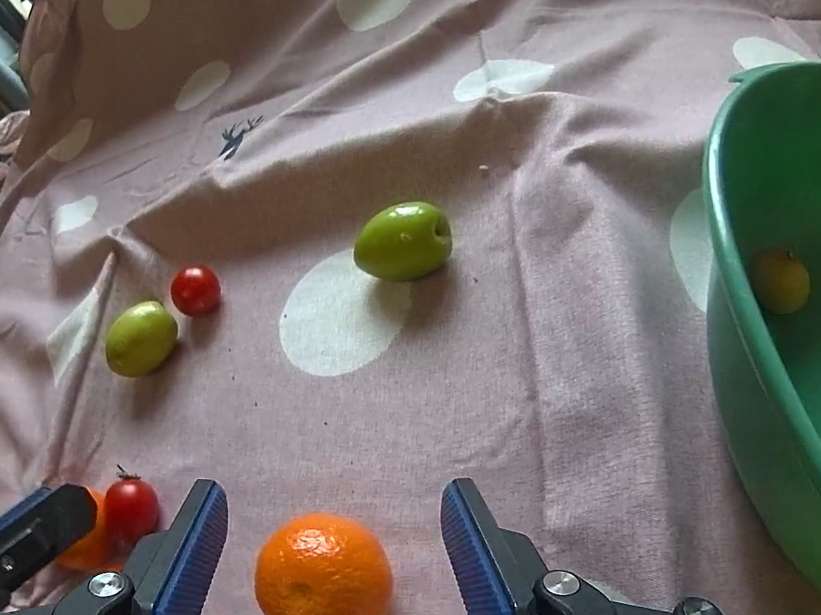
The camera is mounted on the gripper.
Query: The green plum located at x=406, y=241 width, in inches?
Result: A gripper closing on the green plum located at x=406, y=241 needs an opening of about 2 inches.
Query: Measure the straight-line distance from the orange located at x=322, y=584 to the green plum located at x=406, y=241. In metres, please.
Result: A straight line from the orange located at x=322, y=584 to the green plum located at x=406, y=241 would be 0.14 metres long.
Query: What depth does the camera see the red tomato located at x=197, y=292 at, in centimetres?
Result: Relative to the camera, the red tomato located at x=197, y=292 sits at a depth of 26 centimetres.
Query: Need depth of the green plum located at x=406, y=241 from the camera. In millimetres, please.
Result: The green plum located at x=406, y=241 has a depth from the camera of 204 millimetres.
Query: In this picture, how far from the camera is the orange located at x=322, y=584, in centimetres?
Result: The orange located at x=322, y=584 lies at roughly 14 centimetres from the camera.
